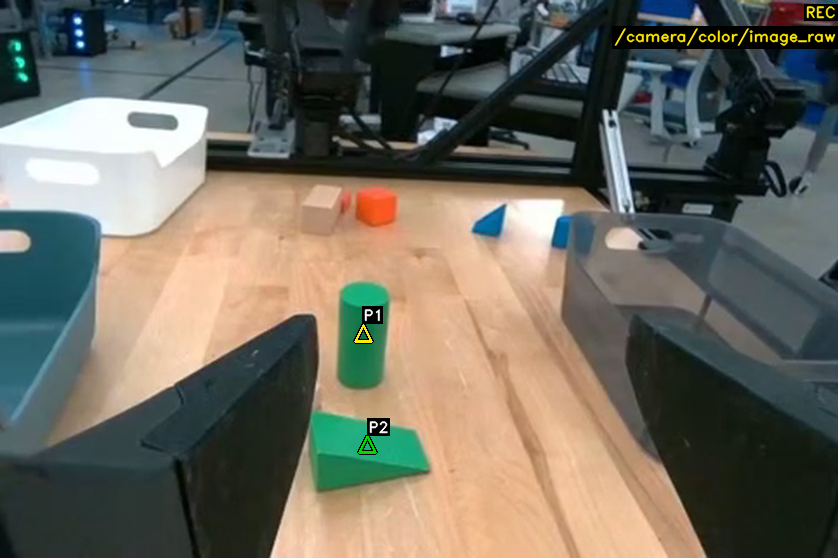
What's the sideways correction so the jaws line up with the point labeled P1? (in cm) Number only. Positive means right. -4.2
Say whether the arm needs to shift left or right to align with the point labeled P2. left
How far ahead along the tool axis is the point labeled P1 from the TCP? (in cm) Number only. 19.4
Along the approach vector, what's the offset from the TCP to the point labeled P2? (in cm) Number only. 13.7
